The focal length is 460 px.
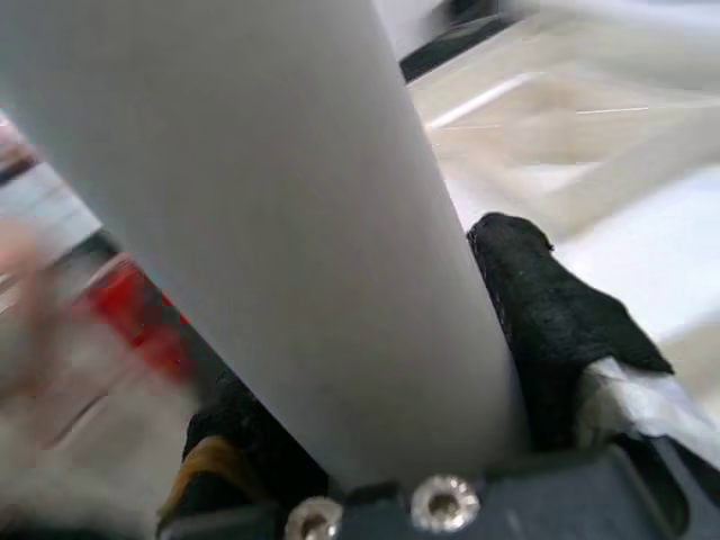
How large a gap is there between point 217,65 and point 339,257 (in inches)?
0.99

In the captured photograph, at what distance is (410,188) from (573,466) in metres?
0.04

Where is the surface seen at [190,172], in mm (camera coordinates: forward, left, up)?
(50, 19, 10)

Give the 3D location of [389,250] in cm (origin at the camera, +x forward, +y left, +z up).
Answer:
(6.0, -0.4, 0.2)

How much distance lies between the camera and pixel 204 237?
2.13 inches

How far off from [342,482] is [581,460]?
3.2 cm

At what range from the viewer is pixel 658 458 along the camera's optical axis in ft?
0.20

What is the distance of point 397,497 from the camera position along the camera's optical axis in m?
0.06

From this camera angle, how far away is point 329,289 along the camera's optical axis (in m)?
0.06

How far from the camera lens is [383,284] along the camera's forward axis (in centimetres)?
6.0

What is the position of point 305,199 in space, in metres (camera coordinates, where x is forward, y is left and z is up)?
(0.053, 0.006, 0.008)

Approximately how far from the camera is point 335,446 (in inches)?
2.36

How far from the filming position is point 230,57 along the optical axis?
46 millimetres

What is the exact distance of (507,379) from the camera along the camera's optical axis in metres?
0.06

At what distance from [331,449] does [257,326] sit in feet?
0.06

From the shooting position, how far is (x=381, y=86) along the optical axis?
0.06m

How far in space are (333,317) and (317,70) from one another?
0.03 m

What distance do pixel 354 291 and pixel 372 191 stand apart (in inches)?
0.51
